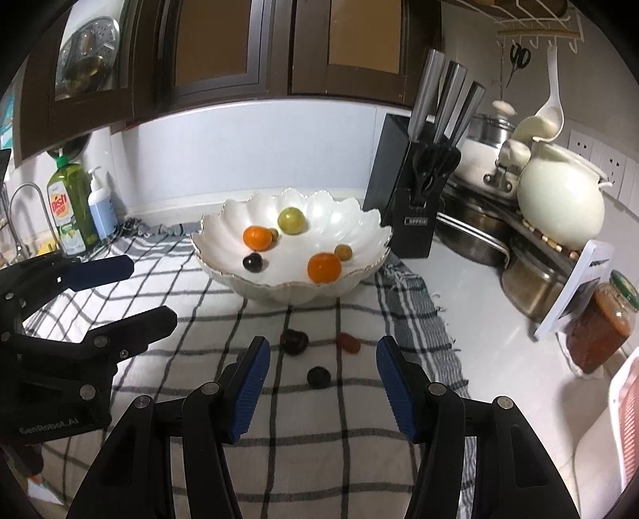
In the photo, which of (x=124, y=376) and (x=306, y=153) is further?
(x=306, y=153)

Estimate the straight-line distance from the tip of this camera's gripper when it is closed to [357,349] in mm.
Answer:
130

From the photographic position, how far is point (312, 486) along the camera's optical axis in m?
0.139

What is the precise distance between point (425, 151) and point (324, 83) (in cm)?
31.9

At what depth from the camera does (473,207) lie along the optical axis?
1.200 feet

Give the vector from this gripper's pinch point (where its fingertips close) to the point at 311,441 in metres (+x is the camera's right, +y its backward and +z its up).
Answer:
(-0.011, -0.044, -0.104)

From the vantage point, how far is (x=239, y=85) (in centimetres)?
44.4

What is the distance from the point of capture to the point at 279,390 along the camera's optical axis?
21.1cm

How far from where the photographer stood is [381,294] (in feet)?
1.073

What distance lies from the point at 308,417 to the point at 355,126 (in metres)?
0.492

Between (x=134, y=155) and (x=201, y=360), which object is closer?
(x=201, y=360)

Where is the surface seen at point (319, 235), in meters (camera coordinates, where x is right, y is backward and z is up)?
(-0.006, -0.431, 0.069)

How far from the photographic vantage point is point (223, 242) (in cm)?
36.9

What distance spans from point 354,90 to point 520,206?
16.24 inches

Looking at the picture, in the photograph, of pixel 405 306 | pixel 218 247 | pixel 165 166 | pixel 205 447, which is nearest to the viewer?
pixel 205 447

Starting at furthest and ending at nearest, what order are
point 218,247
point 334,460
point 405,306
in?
point 218,247, point 405,306, point 334,460

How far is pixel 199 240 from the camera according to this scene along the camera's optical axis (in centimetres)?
30.9

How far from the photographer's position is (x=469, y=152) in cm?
35.2

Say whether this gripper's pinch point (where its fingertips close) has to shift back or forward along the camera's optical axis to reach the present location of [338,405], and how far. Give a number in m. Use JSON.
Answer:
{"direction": "forward", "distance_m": 0.073}

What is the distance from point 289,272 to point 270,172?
24.6 centimetres

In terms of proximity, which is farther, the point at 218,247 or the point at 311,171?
the point at 311,171

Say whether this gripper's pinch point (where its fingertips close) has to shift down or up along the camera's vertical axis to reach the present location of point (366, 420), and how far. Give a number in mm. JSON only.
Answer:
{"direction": "down", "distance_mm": 94}

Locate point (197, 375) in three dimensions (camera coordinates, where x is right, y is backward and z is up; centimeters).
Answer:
(-12.9, -21.3, -10.3)

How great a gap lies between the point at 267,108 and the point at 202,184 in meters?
0.208

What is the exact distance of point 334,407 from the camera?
0.200 meters

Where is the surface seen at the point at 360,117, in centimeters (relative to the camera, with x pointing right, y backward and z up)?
(7.3, -41.8, 31.6)

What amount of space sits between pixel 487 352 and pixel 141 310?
1.521ft
